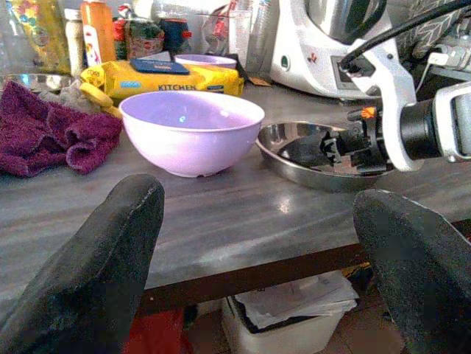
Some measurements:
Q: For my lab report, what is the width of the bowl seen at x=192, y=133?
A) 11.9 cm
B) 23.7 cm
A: A
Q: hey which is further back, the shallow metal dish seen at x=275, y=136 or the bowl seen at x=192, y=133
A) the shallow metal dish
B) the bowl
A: A
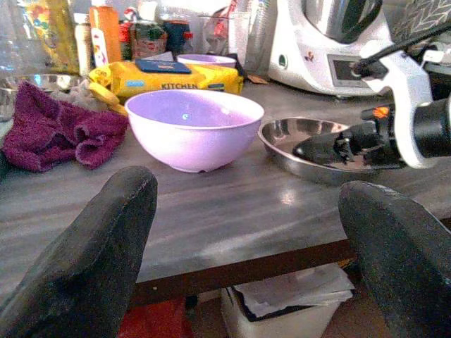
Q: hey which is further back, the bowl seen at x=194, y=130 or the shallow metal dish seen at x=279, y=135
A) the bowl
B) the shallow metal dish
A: B
